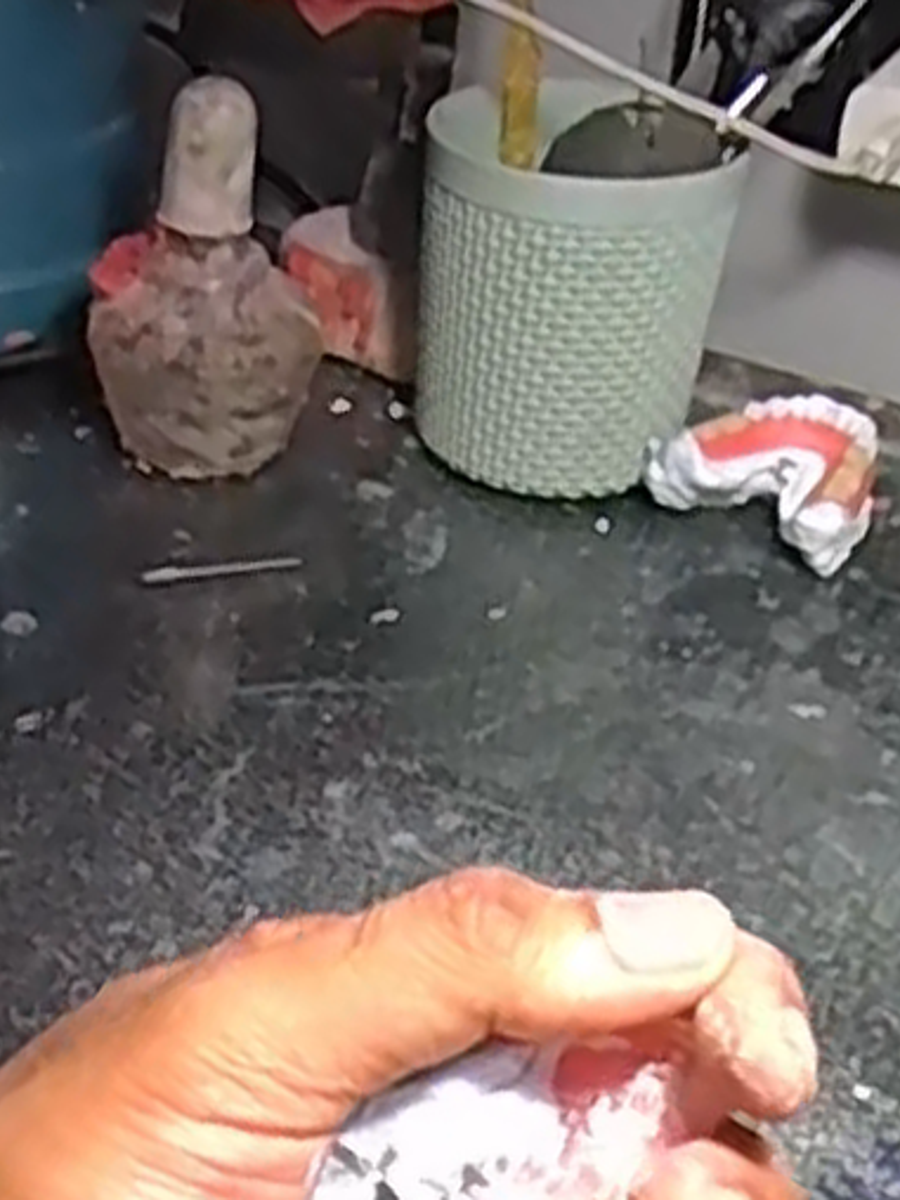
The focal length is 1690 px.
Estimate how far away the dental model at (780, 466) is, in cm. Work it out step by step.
Opposite edges: (652, 442), (865, 537)
Physical span ≈ 7.2 cm
Span in pixels = sqrt((865 - 652)^2 + (537 - 442)^2) = 233 px
Depth = focal length * physical span / span in pixels = 1690 * 7.2 / 233 = 52.2 cm
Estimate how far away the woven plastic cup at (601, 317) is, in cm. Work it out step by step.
Opposite edges: (486, 90), (488, 488)
Physical span ≈ 12.7 cm
Span in pixels = sqrt((488 - 486)^2 + (488 - 90)^2) = 398 px
Depth = focal length * physical span / span in pixels = 1690 * 12.7 / 398 = 53.9 cm
